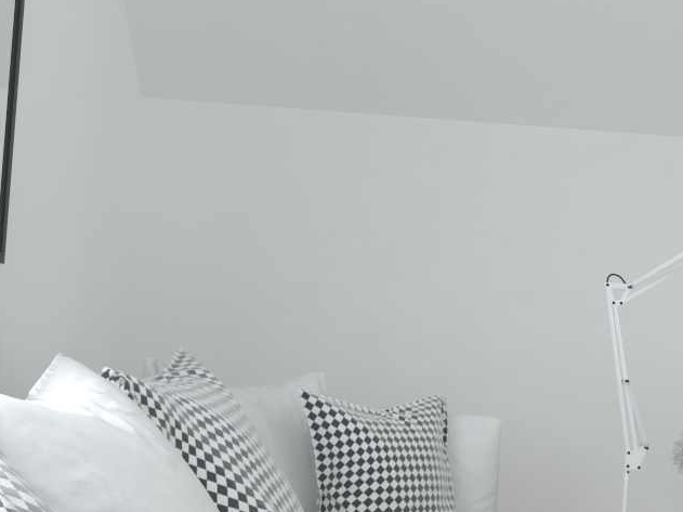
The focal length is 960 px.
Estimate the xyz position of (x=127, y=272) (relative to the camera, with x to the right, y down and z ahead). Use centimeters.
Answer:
(-65, 5, 293)

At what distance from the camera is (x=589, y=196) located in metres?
2.98

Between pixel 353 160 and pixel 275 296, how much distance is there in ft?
1.58

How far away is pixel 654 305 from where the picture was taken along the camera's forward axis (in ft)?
9.72

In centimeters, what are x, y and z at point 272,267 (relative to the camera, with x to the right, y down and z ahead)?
(-21, 4, 296)

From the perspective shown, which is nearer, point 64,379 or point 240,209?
point 64,379

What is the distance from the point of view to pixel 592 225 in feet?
9.77

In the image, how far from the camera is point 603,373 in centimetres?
294

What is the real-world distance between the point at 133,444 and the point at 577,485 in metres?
2.18

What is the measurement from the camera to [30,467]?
0.85 meters

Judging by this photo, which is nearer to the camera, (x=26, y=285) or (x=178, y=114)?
(x=26, y=285)

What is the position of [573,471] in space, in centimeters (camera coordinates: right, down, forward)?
(71, 66, 292)

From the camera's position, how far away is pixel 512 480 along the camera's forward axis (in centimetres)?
292

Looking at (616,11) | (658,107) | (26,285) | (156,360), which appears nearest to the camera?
(156,360)

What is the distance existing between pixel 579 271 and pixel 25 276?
1.70 m

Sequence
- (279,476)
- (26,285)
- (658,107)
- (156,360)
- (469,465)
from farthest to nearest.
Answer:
(658,107) > (469,465) > (26,285) > (156,360) > (279,476)

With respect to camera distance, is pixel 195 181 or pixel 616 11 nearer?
pixel 616 11

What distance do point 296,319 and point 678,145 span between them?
1.31 meters

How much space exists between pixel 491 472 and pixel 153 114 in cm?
153

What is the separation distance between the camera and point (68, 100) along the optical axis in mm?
2214

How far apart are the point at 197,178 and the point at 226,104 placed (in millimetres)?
245

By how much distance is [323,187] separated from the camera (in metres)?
2.98

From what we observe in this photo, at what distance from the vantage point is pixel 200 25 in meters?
2.75
